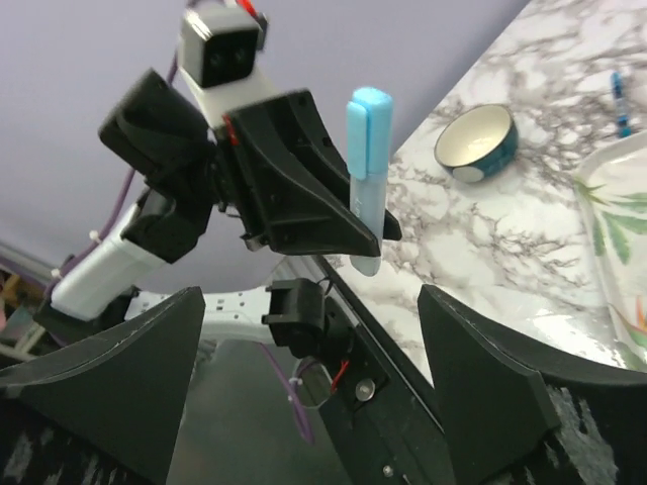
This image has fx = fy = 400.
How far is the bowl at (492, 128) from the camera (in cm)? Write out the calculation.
True span ≈ 10.6 cm
Edge pixels: (444, 167), (513, 121)
Span in pixels = √((513 - 444)² + (167 - 121)²) = 83 px
Depth = focal length × true span / span in pixels = 400 × 10.6 / 83 = 51.1 cm
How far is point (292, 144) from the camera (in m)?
0.268
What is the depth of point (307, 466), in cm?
52.1
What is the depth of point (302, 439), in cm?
55.2
